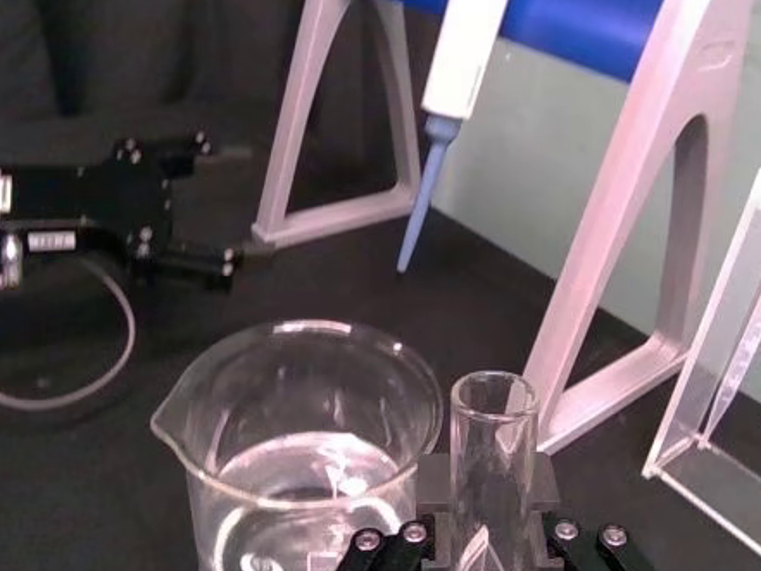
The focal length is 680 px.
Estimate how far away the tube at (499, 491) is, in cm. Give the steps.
Real size ≈ 1.6 cm
Opposite edges: (452, 491), (530, 491)
Apparent size = 530 - 452 = 78 px
Depth = focal length · real size / apparent size = 680 · 1.6 / 78 = 13.9 cm
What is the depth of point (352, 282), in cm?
53.6
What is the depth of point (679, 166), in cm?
36.9
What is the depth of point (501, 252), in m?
0.603
